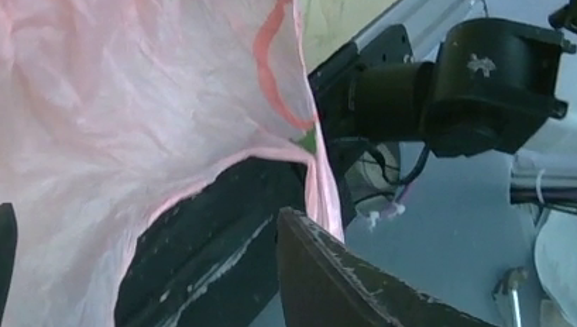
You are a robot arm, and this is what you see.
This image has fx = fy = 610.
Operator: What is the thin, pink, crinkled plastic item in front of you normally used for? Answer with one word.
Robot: Carrying
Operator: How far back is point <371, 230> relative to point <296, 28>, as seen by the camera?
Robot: Measured from the camera, point <371, 230> sits behind point <296, 28> by 24.1 cm.
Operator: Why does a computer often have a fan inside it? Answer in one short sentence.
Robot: A fan moves air through the computer to keep its parts from overheating.
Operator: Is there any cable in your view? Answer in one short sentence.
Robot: Yes, there is a black cable in view.
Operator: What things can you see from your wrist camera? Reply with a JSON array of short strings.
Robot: ["pink plastic bag", "black robot arm parts", "black gripper fingers", "black cable", "grey surface", "round white object"]
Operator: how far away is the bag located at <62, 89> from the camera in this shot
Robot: The range from the camera to the bag located at <62, 89> is 23.1 cm.
